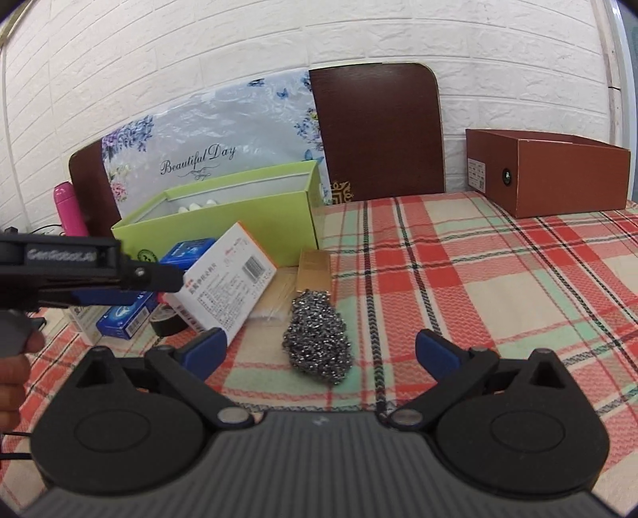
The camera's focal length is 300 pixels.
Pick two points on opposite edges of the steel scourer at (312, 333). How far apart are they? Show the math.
Actual size: about 4.7 cm
Endpoints: (287, 327), (351, 344)
Apparent size = sqrt((351 - 287)^2 + (344 - 327)^2) = 66 px
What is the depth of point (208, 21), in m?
0.398
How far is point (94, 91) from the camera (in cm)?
45.9
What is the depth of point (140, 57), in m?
0.429
